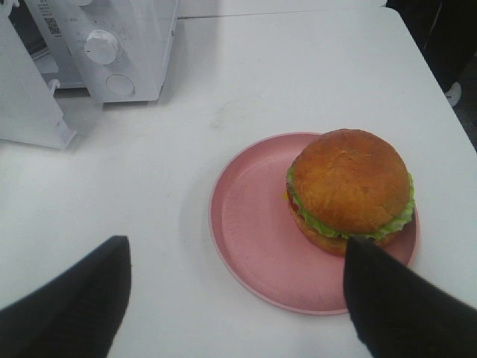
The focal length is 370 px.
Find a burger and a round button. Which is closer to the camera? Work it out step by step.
Burger: pixel (350, 186), depth ~ 31.5 cm
Round button: pixel (101, 46), depth ~ 43.7 cm
Compare the depths: 31.5 < 43.7
Answer: burger
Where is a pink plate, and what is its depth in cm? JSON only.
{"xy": [262, 247], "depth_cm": 38.3}
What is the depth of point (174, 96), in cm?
55.0
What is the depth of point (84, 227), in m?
0.417
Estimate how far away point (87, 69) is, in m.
0.482
